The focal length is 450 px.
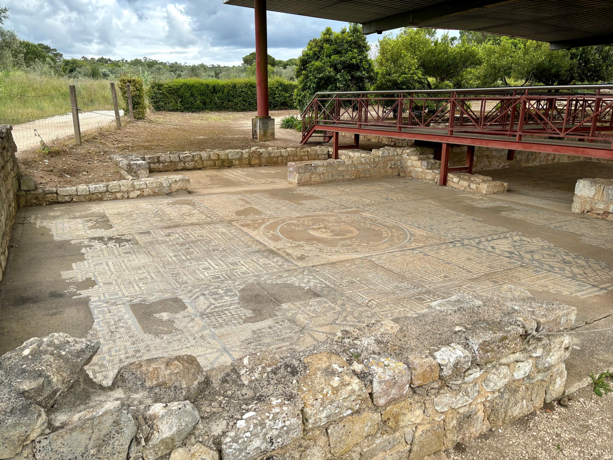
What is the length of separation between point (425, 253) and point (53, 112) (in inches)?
649

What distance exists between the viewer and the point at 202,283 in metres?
5.26

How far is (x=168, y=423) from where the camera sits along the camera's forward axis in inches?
77.4

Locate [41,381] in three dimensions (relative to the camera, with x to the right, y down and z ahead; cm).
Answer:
(-110, 63, 189)

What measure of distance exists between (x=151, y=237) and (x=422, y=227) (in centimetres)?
433

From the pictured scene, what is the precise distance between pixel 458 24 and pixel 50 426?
18.0m

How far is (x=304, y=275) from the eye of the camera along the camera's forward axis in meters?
5.52

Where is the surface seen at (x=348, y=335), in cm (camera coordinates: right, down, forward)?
(27, 67, 288)

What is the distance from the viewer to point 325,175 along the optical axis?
11195 mm

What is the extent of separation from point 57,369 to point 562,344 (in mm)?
3120

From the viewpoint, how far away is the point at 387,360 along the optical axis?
8.34 ft

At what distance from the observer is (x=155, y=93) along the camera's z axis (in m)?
25.7

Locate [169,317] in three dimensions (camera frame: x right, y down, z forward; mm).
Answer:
(-1341, 857, 4461)

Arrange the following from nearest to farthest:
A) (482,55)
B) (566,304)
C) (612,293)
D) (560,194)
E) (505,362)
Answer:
(505,362) → (566,304) → (612,293) → (560,194) → (482,55)

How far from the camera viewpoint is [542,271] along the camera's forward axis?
5699 millimetres

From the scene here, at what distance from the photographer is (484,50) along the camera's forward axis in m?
21.8

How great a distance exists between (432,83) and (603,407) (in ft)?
66.7

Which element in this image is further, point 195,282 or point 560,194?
point 560,194

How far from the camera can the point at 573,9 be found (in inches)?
529

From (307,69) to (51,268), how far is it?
15.7 m

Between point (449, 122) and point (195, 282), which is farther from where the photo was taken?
point (449, 122)

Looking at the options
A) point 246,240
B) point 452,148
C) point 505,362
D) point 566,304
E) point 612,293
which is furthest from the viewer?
point 452,148

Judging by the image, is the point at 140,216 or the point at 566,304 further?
the point at 140,216
